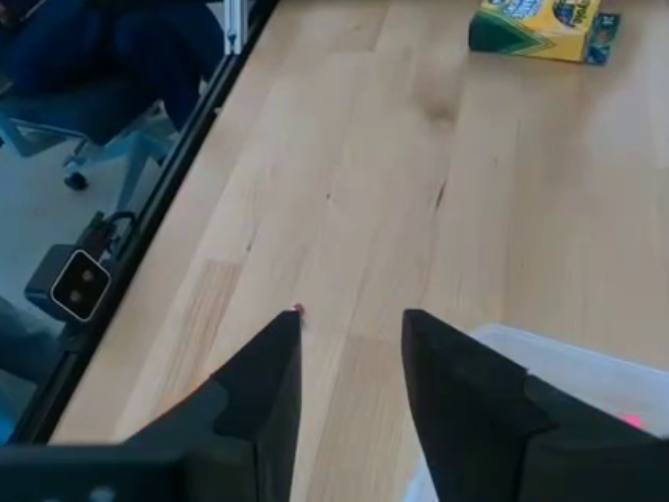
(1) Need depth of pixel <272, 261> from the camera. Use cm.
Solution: 38.3
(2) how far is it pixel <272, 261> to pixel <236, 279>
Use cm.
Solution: 3.0
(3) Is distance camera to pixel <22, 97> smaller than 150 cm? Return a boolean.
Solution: true
